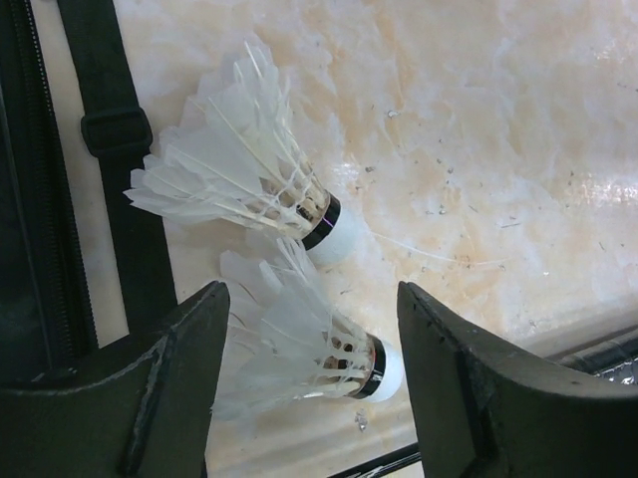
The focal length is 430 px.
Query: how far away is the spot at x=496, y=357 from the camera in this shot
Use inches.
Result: approx. 3.3 inches
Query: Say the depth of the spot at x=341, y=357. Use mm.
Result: approx. 147 millimeters
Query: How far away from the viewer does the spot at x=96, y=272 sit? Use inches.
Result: approx. 6.4 inches
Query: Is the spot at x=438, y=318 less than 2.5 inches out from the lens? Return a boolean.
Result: false
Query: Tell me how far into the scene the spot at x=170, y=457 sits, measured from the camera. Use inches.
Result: approx. 3.5 inches
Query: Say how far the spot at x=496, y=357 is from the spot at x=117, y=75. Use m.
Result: approx. 0.167 meters
